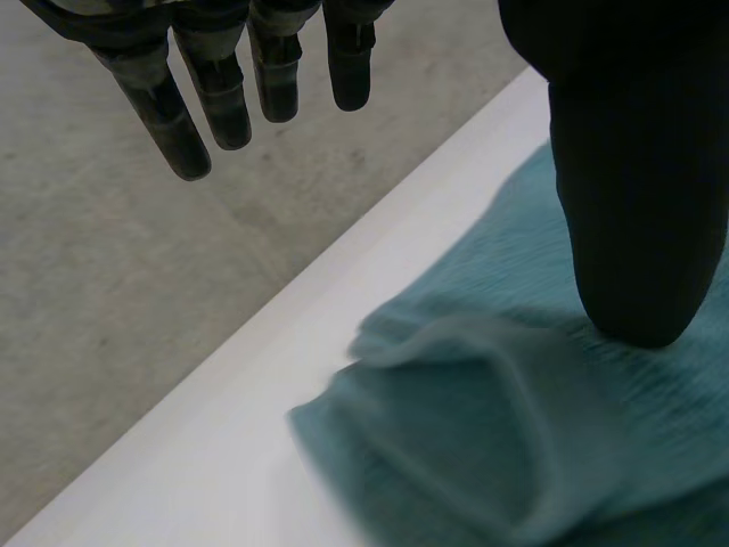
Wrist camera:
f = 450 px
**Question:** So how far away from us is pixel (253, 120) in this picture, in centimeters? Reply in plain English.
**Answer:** The range from the camera to pixel (253, 120) is 60.2 centimeters.

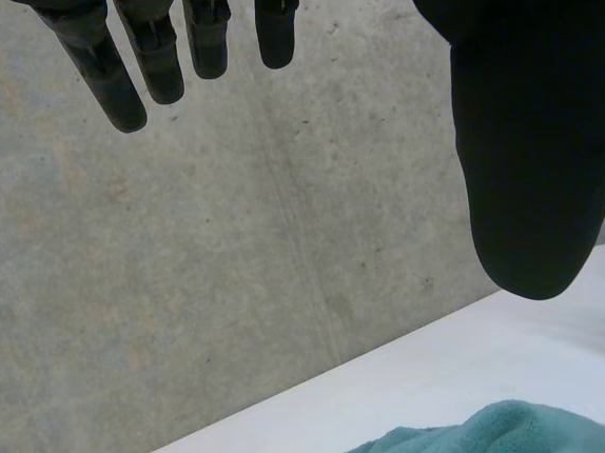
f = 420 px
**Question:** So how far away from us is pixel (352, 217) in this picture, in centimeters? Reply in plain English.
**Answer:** The range from the camera to pixel (352, 217) is 74.1 centimeters.

